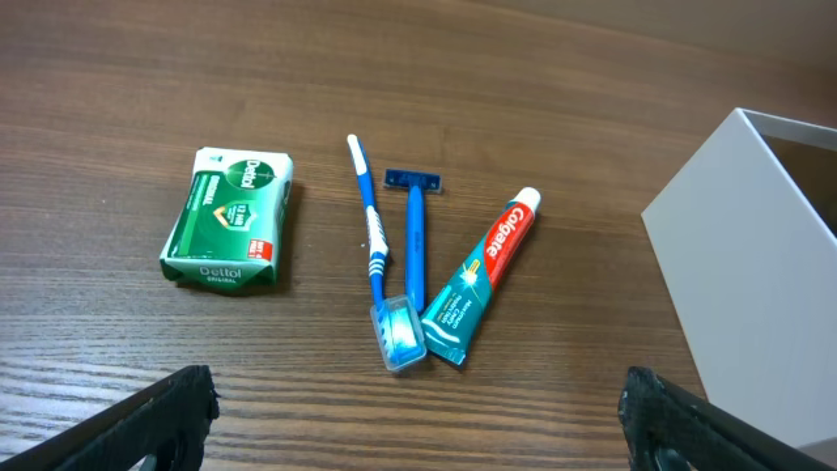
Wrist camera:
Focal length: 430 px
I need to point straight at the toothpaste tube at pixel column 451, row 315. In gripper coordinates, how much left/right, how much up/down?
You'd move 1.8 cm right and 7.1 cm down.

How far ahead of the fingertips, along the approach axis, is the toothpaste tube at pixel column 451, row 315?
Roughly 12.2 cm ahead of the tips.

